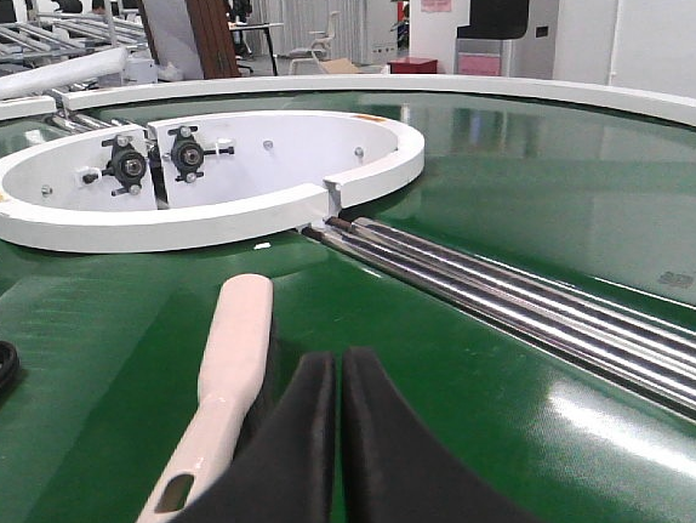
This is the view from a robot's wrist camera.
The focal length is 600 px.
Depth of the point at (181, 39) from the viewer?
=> 82.0 inches.
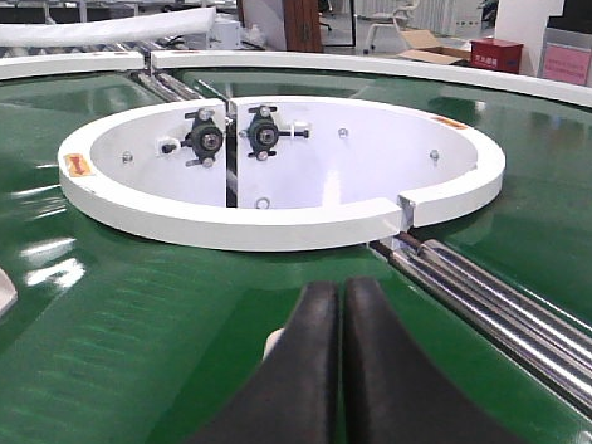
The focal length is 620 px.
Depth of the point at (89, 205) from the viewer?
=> 29.0 inches.
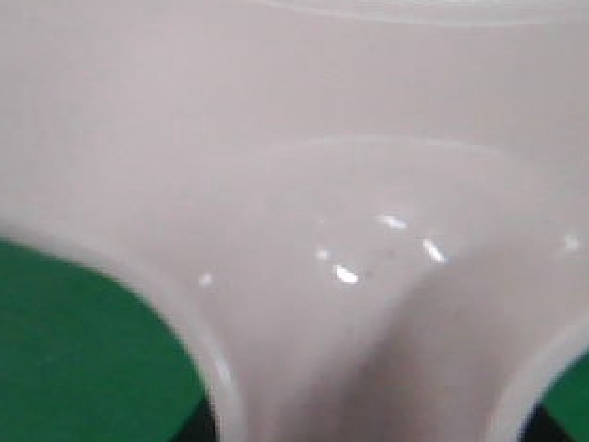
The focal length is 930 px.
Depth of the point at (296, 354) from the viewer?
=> 4.3 inches.
